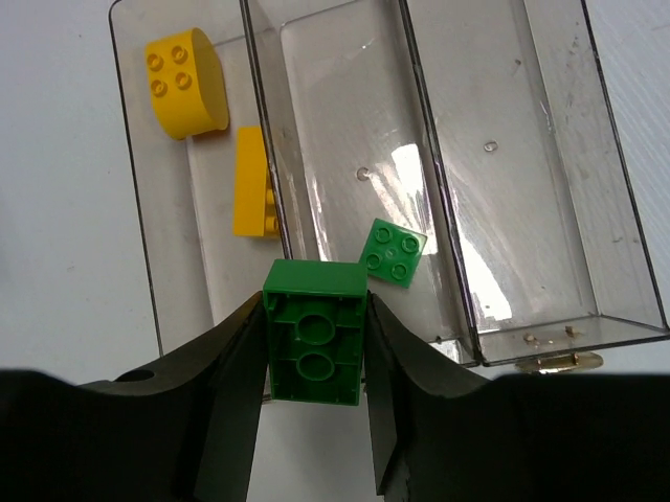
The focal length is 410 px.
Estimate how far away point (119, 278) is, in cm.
28.8
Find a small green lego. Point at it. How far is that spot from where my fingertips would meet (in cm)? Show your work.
Where the fingertips would meet: pixel (317, 302), depth ≈ 14.9 cm
Small green lego: pixel (394, 248), depth ≈ 22.9 cm
Ahead = object depth - fingertip depth = 22.9 - 14.9 = 8.0 cm
Right of the fingertips ≈ 3.9 cm
Down from the fingertips ≈ -2.2 cm
Total distance = √(ahead² + right² + down²) = √(8.0² + 3.9² + (-2.2)²) = 9.2 cm
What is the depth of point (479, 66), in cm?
24.6
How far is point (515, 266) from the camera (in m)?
0.239
